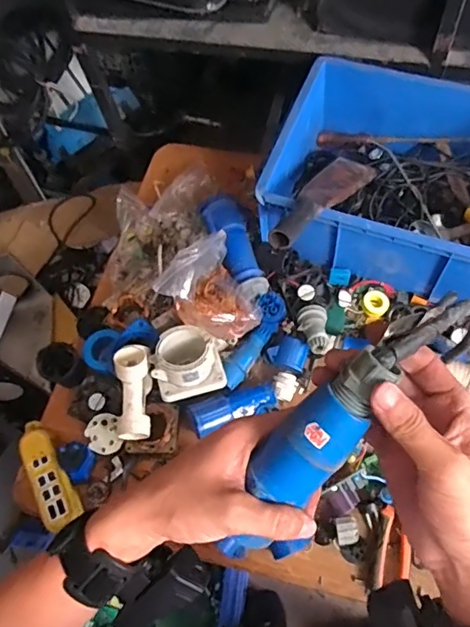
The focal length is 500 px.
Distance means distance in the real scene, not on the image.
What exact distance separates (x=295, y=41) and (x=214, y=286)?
553 millimetres

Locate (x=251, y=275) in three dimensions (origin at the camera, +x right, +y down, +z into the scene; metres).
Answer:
(0.031, -0.067, 0.896)

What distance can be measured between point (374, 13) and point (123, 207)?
597 millimetres

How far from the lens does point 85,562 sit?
307 millimetres

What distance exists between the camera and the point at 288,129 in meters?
0.87

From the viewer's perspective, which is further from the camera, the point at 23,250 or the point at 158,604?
the point at 23,250

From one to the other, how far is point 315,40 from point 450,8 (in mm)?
253

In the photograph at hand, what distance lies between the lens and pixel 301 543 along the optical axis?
717mm

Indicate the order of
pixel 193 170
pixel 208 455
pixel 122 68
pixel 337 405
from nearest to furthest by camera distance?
1. pixel 337 405
2. pixel 208 455
3. pixel 193 170
4. pixel 122 68

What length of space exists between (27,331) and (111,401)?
51.0cm

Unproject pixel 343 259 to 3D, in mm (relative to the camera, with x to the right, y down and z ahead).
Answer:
(196, -96, 892)

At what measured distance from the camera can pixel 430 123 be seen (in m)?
0.98

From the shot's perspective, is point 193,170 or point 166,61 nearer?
point 193,170

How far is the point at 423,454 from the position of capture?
0.25 meters

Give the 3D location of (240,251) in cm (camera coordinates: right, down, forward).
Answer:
(1.1, -11.1, 91.3)

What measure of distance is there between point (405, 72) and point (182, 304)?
24.47 inches

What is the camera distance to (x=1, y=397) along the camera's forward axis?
1092 millimetres

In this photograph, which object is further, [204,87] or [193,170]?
[204,87]

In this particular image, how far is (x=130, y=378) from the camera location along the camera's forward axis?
2.545 feet

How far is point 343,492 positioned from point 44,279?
1.02 m

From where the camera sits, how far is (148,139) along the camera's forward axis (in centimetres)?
149.3

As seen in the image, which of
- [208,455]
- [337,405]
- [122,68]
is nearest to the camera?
[337,405]

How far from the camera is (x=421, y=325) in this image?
0.28m
